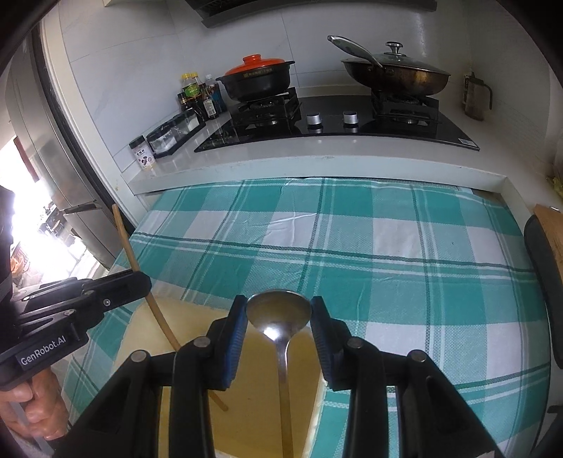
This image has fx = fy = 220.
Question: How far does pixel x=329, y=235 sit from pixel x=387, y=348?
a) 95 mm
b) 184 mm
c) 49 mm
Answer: b

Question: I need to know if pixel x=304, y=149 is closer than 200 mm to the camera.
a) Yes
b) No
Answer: b

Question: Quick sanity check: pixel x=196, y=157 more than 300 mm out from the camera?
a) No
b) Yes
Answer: b

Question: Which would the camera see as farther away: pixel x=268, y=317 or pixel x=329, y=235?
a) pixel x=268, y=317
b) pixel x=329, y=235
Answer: b

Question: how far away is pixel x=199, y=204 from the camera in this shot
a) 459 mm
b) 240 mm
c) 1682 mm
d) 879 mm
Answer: a

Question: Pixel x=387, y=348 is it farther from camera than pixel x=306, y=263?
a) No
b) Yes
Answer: a

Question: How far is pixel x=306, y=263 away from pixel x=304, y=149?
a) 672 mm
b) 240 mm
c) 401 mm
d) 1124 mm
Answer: b

